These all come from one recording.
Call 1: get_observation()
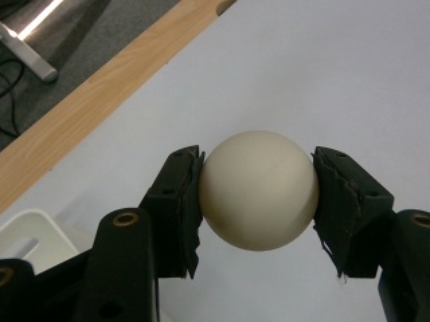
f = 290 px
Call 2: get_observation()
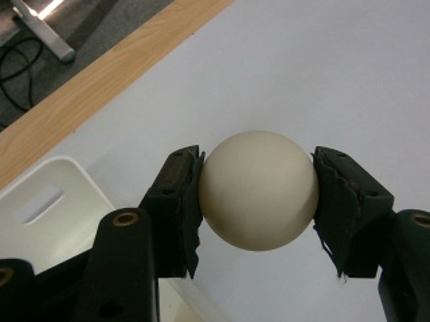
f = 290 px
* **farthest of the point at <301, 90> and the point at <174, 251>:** point at <301, 90>
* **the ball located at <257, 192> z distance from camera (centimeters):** 8.7
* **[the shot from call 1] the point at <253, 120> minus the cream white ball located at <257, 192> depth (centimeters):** 26.0
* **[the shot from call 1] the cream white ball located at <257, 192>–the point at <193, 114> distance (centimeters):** 28.5
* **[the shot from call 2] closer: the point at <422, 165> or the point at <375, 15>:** point at <422, 165>
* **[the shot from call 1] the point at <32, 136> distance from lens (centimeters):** 41.0
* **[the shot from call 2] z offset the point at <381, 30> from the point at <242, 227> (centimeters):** 27.1
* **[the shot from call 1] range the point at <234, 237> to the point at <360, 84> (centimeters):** 33.0
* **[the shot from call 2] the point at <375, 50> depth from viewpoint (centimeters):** 34.7
